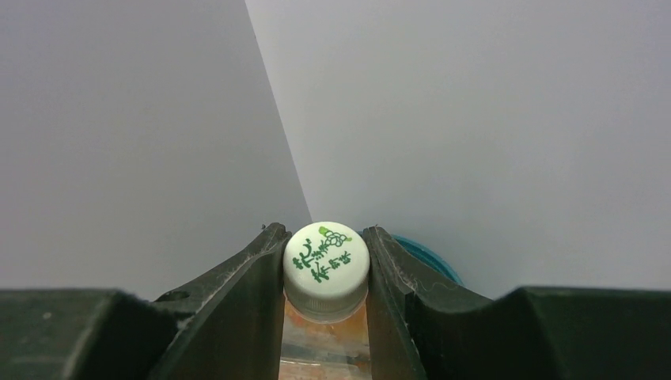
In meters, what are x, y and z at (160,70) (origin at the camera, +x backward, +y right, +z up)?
(-0.335, -0.170, 0.117)

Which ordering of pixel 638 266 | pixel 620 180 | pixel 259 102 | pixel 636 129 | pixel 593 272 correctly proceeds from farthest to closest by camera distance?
pixel 259 102 → pixel 593 272 → pixel 638 266 → pixel 620 180 → pixel 636 129

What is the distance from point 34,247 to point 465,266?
43.6 cm

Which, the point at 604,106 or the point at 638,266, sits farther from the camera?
the point at 638,266

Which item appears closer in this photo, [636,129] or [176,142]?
[636,129]

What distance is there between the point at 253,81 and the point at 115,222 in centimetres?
22.0

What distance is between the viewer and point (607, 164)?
27.2cm

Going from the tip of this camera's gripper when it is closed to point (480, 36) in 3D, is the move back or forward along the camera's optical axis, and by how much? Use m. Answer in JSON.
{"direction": "forward", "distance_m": 0.126}

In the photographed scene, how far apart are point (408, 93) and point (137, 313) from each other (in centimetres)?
33.4

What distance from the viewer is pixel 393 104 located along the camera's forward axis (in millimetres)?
356

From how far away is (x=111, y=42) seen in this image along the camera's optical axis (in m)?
0.299

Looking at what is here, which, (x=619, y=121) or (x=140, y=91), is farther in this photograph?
(x=140, y=91)

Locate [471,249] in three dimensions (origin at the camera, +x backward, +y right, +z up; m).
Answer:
(-0.400, 0.162, -0.070)

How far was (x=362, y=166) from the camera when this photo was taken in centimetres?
42.9

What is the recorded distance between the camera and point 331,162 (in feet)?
1.505

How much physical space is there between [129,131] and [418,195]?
31.0 centimetres

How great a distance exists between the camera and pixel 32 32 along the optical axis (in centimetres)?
25.9

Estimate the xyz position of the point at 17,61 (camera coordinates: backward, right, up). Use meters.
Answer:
(-0.255, -0.237, 0.096)

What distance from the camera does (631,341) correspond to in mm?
31

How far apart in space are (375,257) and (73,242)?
31.2 cm

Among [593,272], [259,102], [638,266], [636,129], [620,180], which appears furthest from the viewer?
[259,102]

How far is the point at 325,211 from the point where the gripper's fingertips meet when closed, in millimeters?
377

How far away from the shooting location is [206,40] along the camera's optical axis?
0.366 meters

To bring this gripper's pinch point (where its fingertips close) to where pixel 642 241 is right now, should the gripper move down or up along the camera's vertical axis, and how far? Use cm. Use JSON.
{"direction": "down", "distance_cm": 2.5}

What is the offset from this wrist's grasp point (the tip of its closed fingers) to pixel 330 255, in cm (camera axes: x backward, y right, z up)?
(3.9, 0.2, -0.3)

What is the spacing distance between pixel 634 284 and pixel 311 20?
15.83 inches

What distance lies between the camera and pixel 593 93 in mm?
252
